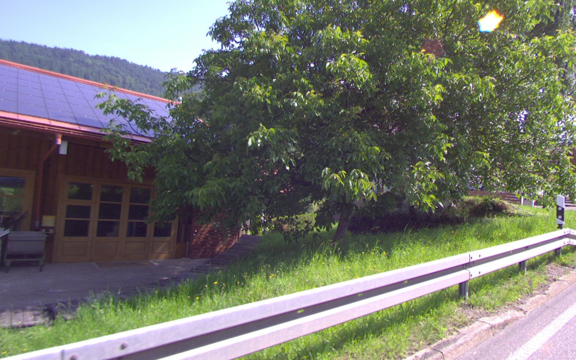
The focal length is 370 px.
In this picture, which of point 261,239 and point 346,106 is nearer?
point 346,106

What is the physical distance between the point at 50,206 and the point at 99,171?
2281 millimetres

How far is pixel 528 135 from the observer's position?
34.8ft

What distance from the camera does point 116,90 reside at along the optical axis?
8.65 metres

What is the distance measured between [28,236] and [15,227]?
159cm

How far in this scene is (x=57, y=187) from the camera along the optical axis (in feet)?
51.4

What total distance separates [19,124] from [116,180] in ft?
18.8

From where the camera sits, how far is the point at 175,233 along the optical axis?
18666 millimetres

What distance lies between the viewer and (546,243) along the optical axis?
6.09 meters

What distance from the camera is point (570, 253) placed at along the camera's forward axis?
23.8 ft

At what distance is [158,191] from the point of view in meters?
10.6

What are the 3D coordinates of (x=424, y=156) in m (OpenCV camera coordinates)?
(2.96, -0.48, 7.86)

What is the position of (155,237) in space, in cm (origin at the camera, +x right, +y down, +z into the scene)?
(-789, 330, 2239)

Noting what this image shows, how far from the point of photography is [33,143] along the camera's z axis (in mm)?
15179

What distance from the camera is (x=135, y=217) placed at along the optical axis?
17.6 metres

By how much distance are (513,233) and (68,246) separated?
1652 cm

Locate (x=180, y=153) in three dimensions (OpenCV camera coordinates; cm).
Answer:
(-256, -60, 890)

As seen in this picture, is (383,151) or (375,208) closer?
(383,151)

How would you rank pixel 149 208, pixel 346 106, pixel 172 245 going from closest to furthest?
1. pixel 346 106
2. pixel 149 208
3. pixel 172 245

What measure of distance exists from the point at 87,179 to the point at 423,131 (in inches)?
568

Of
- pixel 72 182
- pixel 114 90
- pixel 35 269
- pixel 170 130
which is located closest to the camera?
pixel 114 90

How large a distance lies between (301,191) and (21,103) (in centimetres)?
1051

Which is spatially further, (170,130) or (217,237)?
(217,237)
